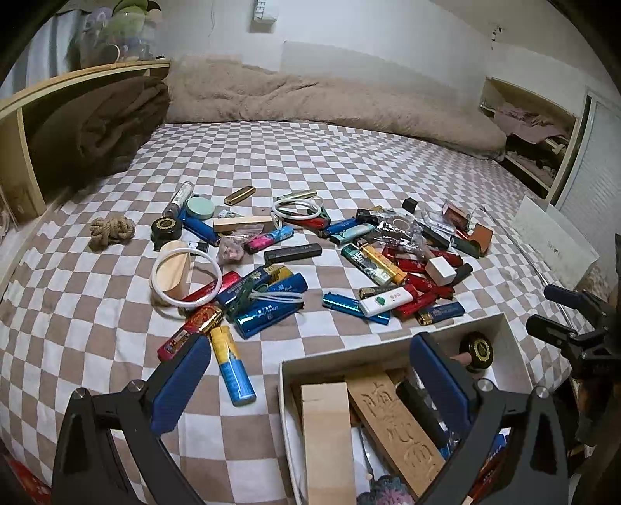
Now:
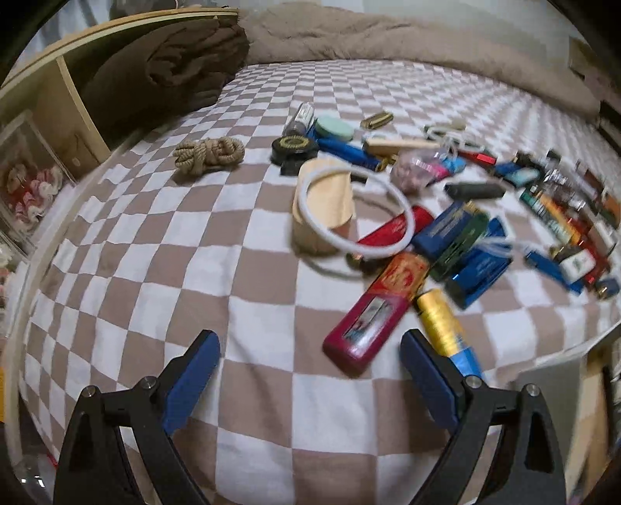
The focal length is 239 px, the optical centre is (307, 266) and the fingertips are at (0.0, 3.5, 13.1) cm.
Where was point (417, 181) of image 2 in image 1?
[234, 254]
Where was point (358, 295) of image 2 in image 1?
[178, 328]
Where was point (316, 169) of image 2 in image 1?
[168, 251]
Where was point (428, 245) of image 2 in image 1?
[224, 299]
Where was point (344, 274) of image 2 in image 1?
[175, 317]
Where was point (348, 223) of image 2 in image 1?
[178, 287]
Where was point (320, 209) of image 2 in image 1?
[162, 279]
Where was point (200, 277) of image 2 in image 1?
[103, 317]
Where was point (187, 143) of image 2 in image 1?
[99, 220]
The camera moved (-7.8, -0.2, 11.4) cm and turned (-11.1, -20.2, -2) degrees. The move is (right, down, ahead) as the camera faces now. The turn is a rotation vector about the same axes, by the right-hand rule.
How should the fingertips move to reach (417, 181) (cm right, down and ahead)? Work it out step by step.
In image 1: (234, 254)
Lens distortion: too large to triangulate
Depth by eye: about 17.4 cm
Right of the camera: about 9.0 cm
Down from the camera: about -7.0 cm
Offset = (right, down, depth) - fingertips = (9.0, -7.0, 17.4) - (0.0, 3.5, 13.1) = (9.0, -10.5, 4.3) cm
If I closed now, would that point be between the fingertips? no
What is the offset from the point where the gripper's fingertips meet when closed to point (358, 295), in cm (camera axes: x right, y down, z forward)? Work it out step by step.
In image 1: (178, 328)
Lens distortion: too large to triangulate
Depth by eye: about 13.6 cm
Right of the camera = (x - centre x) * depth / focal length = (358 - 307) * 13.6 / 239 = 2.9 cm
Down from the camera = (y - centre y) * depth / focal length = (295 - 266) * 13.6 / 239 = 1.7 cm
Offset = (right, down, depth) - fingertips = (2.9, 1.7, 13.6) - (0.0, 3.5, 13.1) = (2.9, -1.8, 0.5) cm
If I closed now, would that point be between the fingertips? maybe
